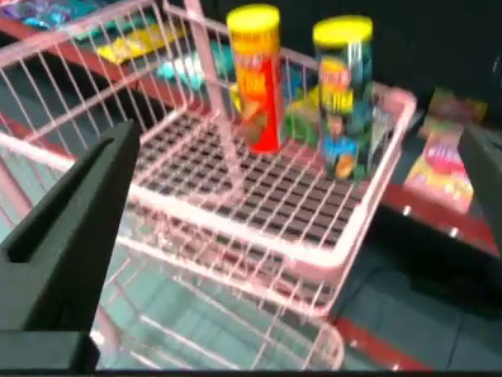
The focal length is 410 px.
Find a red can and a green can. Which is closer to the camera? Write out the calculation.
Red can: pixel (256, 79), depth ≈ 56.8 cm
Green can: pixel (344, 90), depth ≈ 50.2 cm
Compare the depths: 50.2 < 56.8
Closer to the camera: green can
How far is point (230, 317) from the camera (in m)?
1.033
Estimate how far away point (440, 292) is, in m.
1.002
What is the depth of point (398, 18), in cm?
87.3
